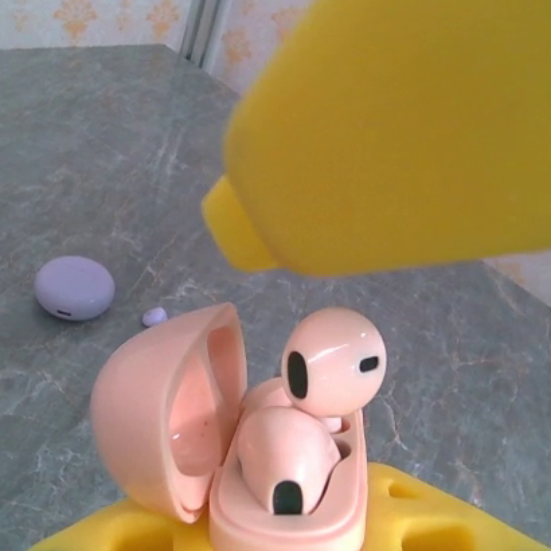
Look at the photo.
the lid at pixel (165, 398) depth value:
0.061 m
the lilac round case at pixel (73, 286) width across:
0.048 m
